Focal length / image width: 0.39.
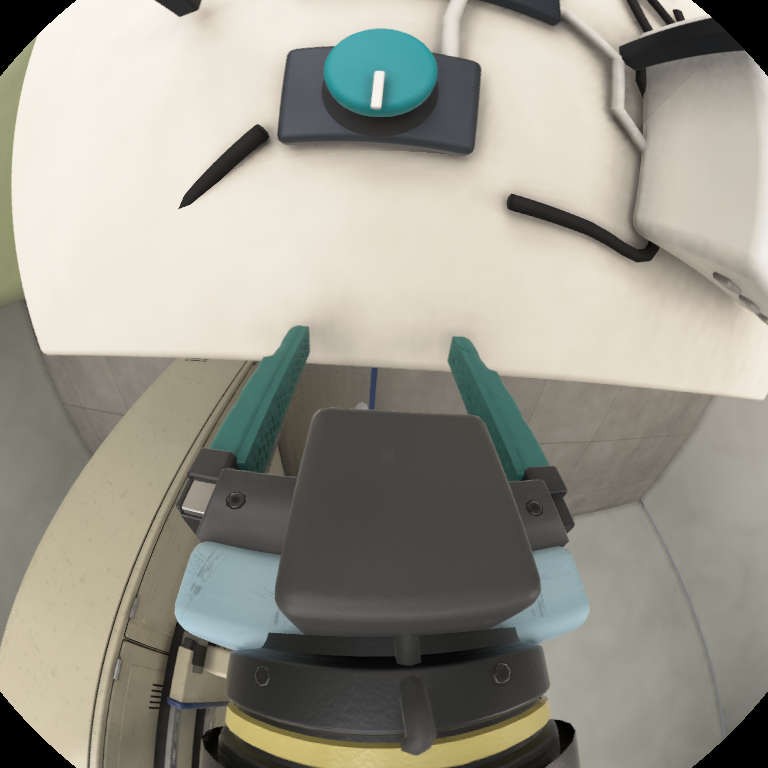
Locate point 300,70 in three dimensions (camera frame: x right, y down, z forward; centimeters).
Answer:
(-4.1, -15.3, 8.2)

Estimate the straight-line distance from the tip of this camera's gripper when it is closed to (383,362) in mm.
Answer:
29

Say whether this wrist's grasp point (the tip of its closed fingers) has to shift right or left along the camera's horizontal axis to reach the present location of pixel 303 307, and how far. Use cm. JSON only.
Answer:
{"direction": "left", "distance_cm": 4.7}

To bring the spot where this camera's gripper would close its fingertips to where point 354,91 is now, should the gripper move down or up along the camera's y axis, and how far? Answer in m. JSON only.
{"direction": "up", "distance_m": 0.090}

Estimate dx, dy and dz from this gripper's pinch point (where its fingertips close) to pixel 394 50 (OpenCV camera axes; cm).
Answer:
(0.6, -10.8, -10.4)

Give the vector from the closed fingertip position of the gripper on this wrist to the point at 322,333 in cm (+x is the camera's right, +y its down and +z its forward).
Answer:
(-3.6, -0.8, 1.4)

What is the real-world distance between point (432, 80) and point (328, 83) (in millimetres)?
41

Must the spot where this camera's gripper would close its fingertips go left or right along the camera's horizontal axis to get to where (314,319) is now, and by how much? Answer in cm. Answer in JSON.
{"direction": "left", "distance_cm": 4.1}

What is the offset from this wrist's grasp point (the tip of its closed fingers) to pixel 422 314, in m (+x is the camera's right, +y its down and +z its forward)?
(0.025, -0.019, 0.008)

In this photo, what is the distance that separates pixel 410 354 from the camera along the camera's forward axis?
191mm

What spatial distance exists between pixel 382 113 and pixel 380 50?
0.031 m

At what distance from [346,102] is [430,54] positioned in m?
0.042

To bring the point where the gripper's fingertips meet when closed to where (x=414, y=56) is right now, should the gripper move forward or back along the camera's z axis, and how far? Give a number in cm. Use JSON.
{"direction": "back", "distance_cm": 10.3}

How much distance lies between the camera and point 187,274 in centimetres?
15.3

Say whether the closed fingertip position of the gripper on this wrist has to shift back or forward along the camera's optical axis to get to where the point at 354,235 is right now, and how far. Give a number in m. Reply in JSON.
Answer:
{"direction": "back", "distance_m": 0.019}

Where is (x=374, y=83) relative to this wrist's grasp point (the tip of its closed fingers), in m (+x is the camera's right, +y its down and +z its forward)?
(-0.002, -0.089, -0.097)

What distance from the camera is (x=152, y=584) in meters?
0.263

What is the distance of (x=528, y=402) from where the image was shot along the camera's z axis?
1.161m

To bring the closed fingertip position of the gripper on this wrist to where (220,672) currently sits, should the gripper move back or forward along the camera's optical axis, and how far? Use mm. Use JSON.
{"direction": "forward", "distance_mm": 73}

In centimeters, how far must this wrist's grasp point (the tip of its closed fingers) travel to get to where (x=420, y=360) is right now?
3.8
